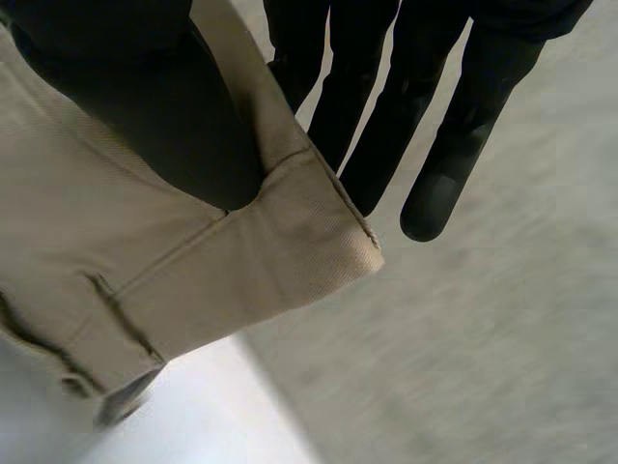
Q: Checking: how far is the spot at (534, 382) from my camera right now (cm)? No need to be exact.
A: 57 cm.
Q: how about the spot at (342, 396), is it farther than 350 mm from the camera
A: Yes.
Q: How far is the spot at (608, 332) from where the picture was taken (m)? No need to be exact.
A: 0.55 m.
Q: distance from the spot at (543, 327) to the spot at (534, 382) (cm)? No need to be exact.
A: 8 cm.
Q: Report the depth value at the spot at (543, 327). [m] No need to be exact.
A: 0.57 m.
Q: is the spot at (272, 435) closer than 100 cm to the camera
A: Yes.
